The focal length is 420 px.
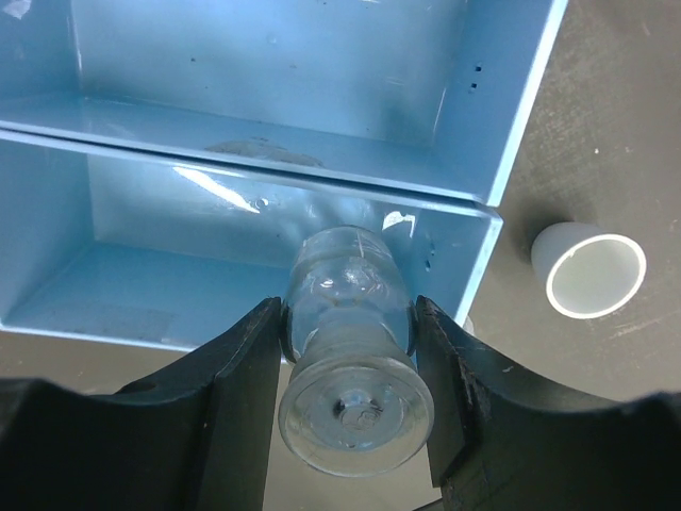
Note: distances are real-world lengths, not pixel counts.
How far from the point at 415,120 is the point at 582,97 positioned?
0.265 feet

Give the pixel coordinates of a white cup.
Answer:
[591, 279]

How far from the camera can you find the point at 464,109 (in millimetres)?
161

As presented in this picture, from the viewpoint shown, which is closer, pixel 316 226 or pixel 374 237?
pixel 374 237

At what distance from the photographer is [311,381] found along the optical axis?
100mm

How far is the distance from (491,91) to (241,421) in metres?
0.126

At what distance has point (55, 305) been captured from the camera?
0.529 ft

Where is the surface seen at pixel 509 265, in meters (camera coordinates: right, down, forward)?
(0.091, 0.005, 0.230)

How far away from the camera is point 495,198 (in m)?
0.131

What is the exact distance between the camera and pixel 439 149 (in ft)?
0.602

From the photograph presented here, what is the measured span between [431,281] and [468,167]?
0.051 metres

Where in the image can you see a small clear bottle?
[351,393]

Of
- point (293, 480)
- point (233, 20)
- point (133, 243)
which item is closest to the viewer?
point (233, 20)

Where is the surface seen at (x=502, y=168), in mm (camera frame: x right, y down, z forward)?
(48, -27, 127)

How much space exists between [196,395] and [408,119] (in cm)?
16.0

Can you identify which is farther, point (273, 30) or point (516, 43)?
point (273, 30)

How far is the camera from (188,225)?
209 mm

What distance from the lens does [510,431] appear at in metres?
0.054

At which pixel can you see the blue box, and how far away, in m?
(520, 128), 0.122 m

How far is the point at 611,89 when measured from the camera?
19.3 cm
